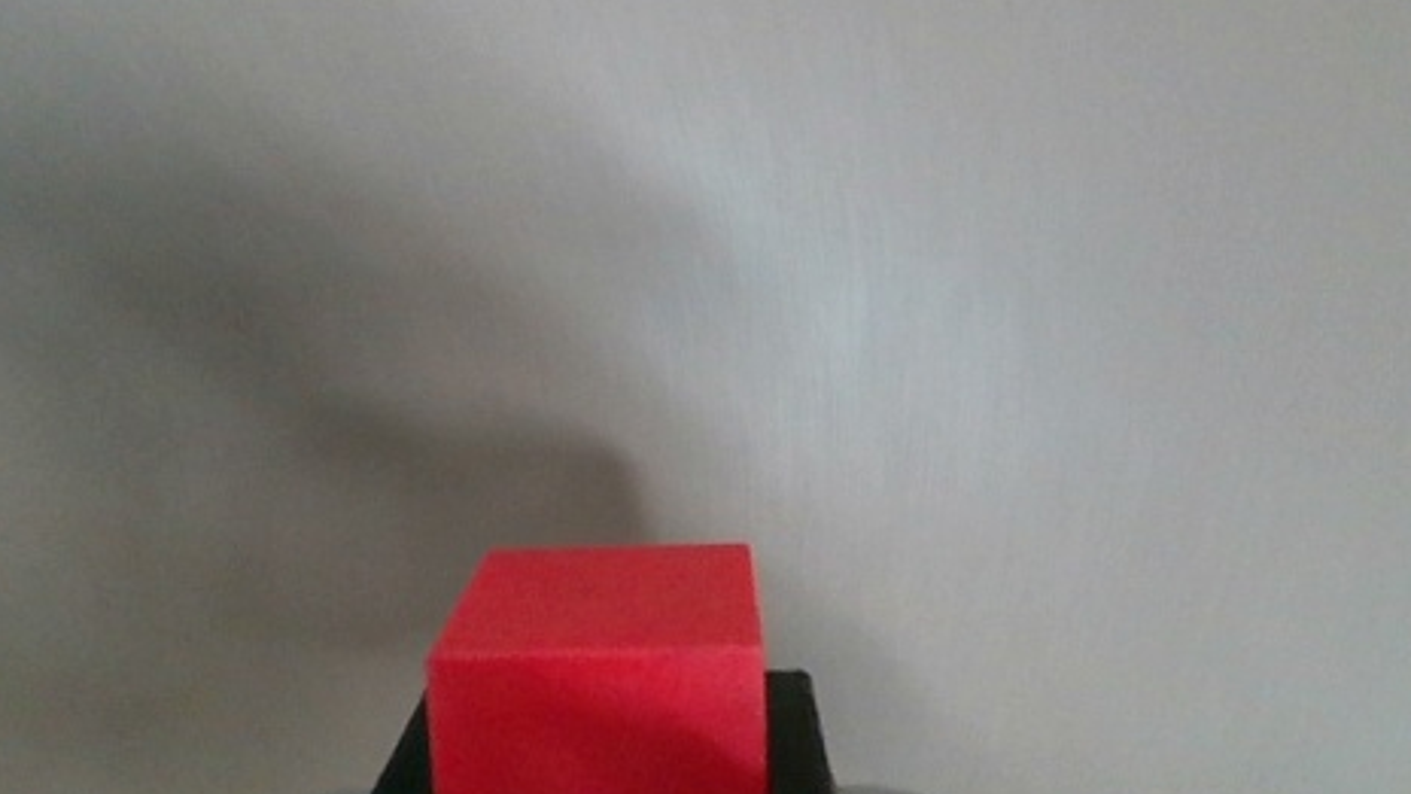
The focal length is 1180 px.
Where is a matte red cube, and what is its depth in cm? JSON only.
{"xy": [591, 673], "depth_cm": 11.9}
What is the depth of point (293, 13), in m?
0.19
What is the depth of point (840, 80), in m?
0.20
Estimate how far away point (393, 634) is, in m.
0.20
